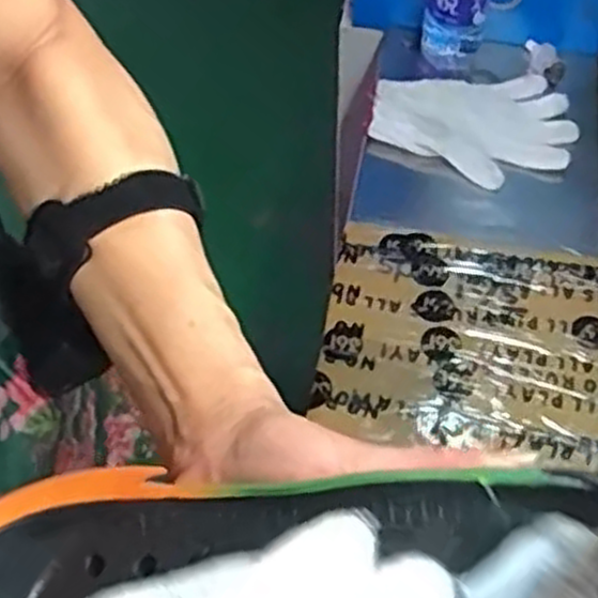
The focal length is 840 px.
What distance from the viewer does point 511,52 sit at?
0.903 meters

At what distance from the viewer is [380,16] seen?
91.0 cm

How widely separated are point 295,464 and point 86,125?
7.05 inches

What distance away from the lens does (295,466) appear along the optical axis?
0.975ft

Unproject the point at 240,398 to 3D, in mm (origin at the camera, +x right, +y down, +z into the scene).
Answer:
(-21, 37, 324)

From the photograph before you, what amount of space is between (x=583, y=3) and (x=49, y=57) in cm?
68.6

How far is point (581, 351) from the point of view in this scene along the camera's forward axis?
2.263ft

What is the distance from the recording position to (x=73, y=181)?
1.232 ft

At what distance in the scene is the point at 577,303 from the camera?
712 mm

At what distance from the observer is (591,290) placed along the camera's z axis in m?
0.716

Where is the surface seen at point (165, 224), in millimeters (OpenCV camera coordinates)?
(-56, -33, 368)

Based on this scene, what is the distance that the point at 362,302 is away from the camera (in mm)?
716

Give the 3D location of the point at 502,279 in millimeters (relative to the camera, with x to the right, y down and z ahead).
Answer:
(180, -18, 726)

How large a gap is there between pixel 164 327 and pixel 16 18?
5.86 inches

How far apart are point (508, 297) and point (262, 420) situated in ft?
1.470

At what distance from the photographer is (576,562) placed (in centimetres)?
23.8
